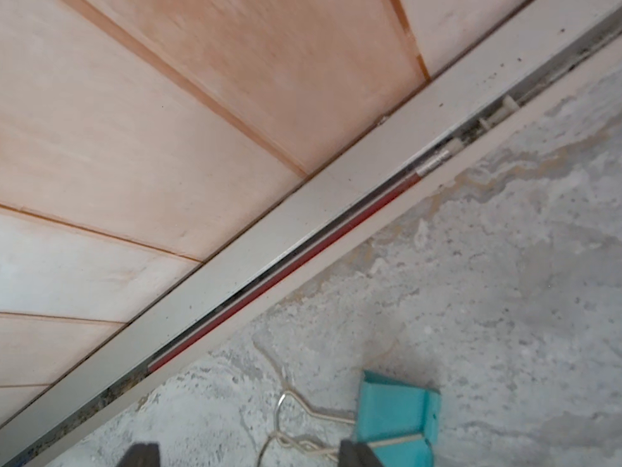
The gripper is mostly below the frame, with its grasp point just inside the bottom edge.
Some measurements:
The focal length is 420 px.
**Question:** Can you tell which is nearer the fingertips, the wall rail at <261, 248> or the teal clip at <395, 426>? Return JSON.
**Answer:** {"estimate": "teal clip"}

